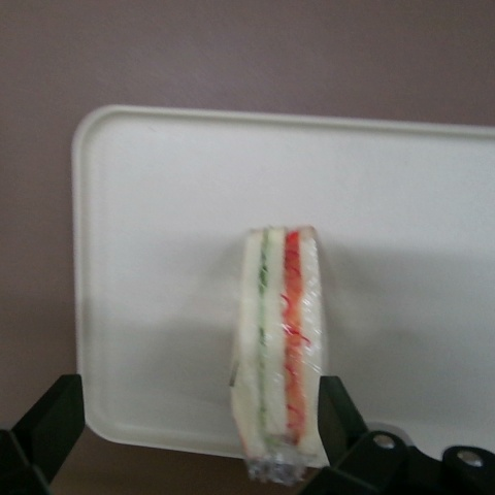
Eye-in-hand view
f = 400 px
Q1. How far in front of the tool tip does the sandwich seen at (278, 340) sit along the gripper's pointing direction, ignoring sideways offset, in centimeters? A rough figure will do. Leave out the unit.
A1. 7

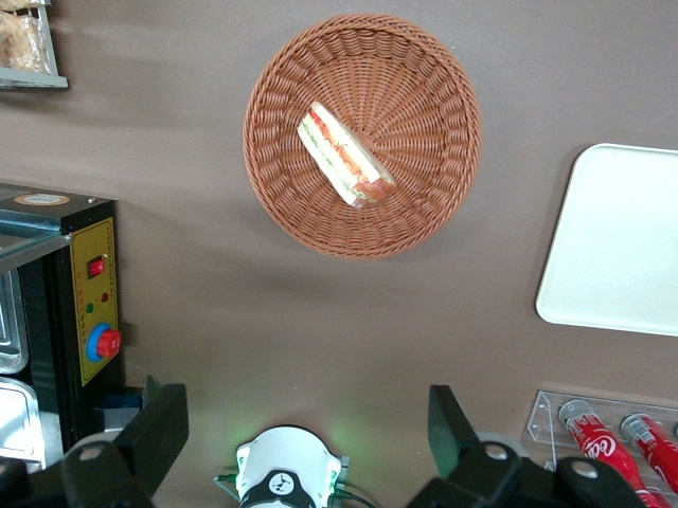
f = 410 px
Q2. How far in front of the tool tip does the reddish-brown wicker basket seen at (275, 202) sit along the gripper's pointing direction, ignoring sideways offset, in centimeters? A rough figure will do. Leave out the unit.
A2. 40

